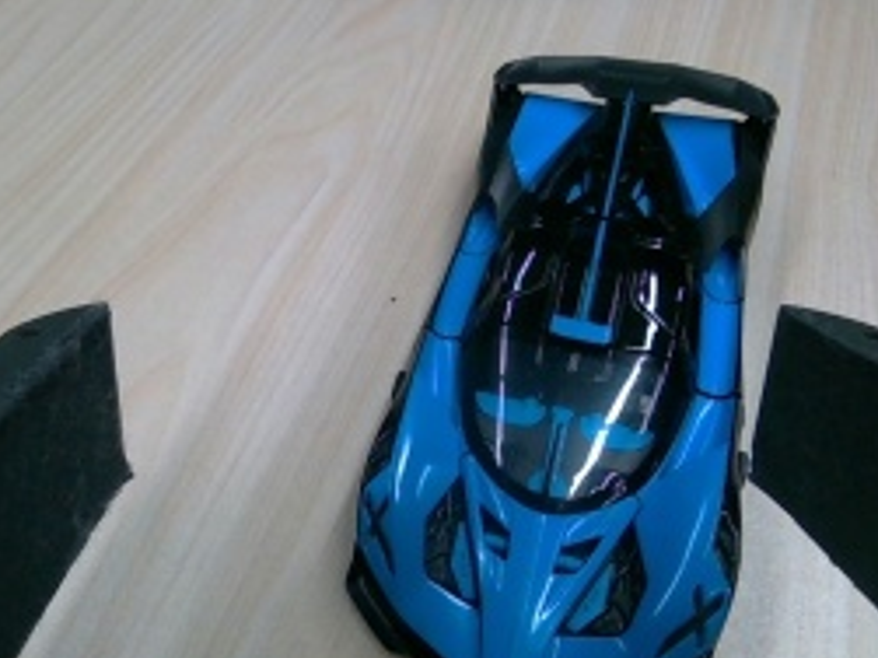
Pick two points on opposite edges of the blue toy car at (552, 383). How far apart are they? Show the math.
True size ~ 6.4 cm
Opposite edges: (407, 371), (738, 399)
Apparent size = sqrt((738 - 407)**2 + (399 - 371)**2) = 332 px
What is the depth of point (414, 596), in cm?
13.3
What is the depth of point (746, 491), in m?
0.156
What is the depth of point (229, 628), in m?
0.150
